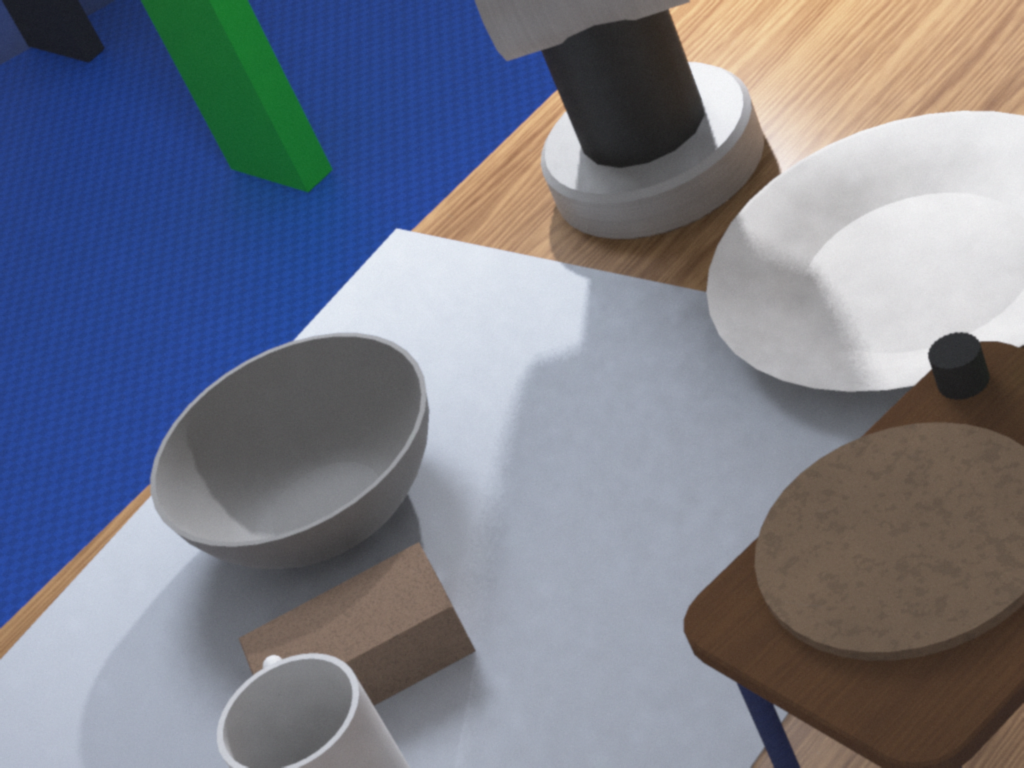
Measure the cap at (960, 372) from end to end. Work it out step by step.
True span ≈ 2.2 cm
Endpoints: (948, 334), (969, 397)
Apparent span = √((969 - 948)² + (397 - 334)²) = 66 px
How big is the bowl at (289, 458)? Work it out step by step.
True span ≈ 15.5 cm
Endpoints: (164, 521), (425, 391)
Apparent span = √((425 - 164)² + (521 - 391)²) = 292 px
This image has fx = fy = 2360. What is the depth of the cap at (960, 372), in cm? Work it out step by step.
Distance from the camera = focal length · true span / apparent span = 2360 · 2.2 / 66 = 78.7 cm
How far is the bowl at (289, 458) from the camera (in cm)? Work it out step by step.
Distance from the camera = focal length · true span / apparent span = 2360 · 15.5 / 292 = 125.3 cm
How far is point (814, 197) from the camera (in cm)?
133.0
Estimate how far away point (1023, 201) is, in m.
1.276
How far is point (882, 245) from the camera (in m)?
1.294
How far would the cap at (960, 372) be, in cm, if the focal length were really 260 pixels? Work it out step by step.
Distance from the camera = focal length · true span / apparent span = 260 · 2.2 / 66 = 8.7 cm
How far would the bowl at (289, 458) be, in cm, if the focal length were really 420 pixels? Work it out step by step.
Distance from the camera = focal length · true span / apparent span = 420 · 15.5 / 292 = 22.3 cm
